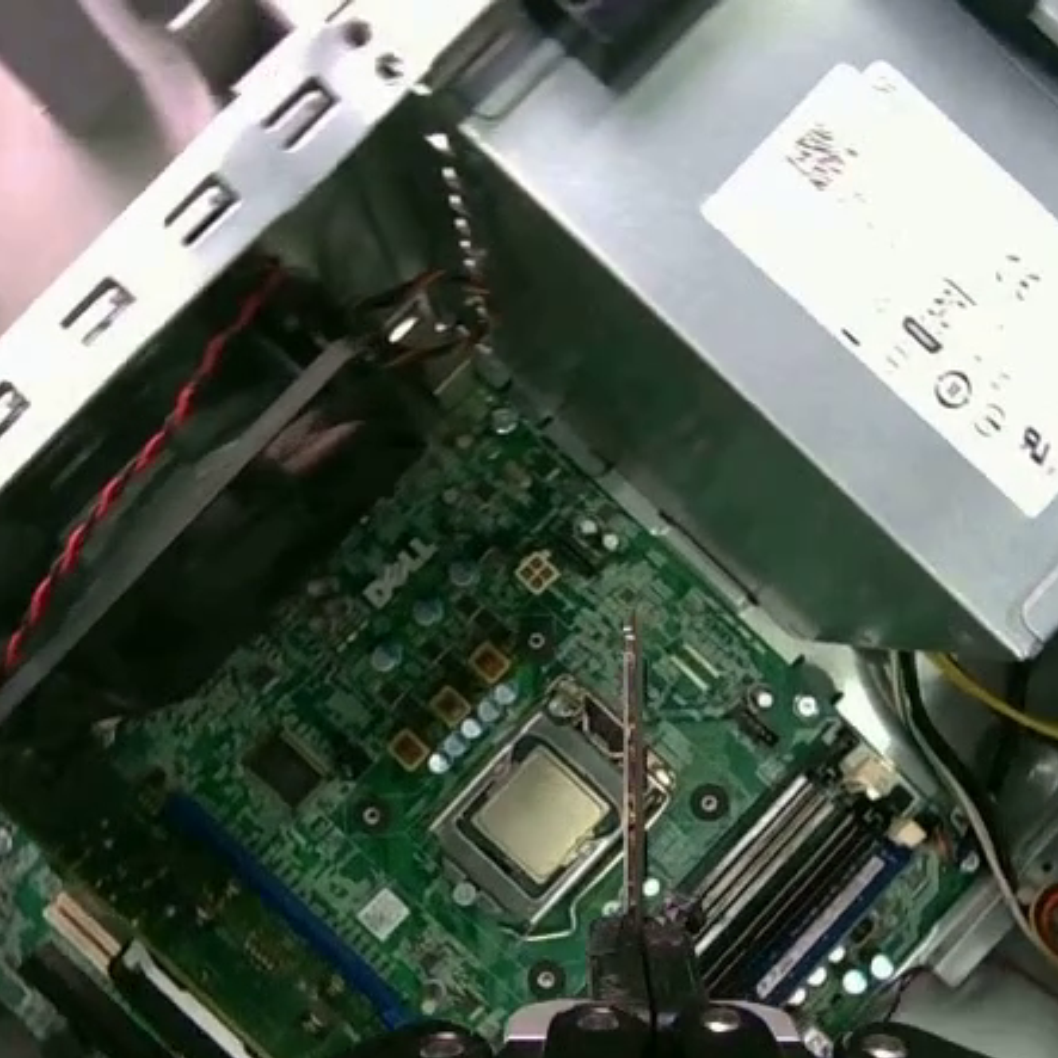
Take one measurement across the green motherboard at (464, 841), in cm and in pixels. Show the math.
Physical size ≈ 18.2 cm
Edge pixels: (245, 1038), (728, 605)
Size in pixels = √((728 - 245)² + (1038 - 605)²) = 649 px
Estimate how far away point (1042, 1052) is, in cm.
31.8
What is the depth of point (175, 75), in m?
0.312
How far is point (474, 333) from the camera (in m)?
0.274
